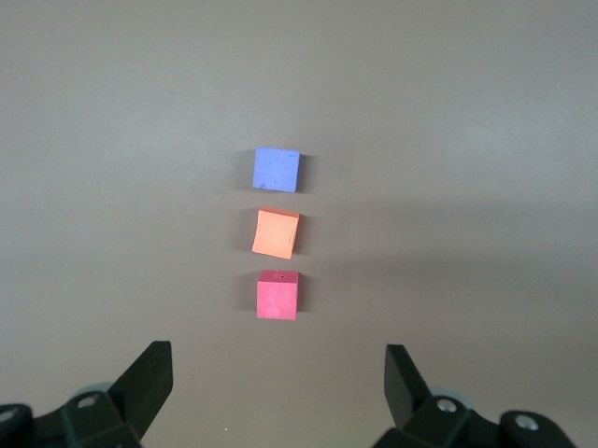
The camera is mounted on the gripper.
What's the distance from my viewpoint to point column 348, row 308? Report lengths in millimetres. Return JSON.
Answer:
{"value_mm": 609}
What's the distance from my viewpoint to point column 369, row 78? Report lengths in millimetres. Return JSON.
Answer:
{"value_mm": 550}
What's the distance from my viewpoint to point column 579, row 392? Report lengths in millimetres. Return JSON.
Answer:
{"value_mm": 622}
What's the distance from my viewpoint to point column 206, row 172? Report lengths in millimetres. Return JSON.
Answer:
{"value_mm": 579}
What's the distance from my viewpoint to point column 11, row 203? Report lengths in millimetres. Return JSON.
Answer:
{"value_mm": 593}
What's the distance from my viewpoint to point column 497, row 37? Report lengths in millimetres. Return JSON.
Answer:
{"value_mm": 536}
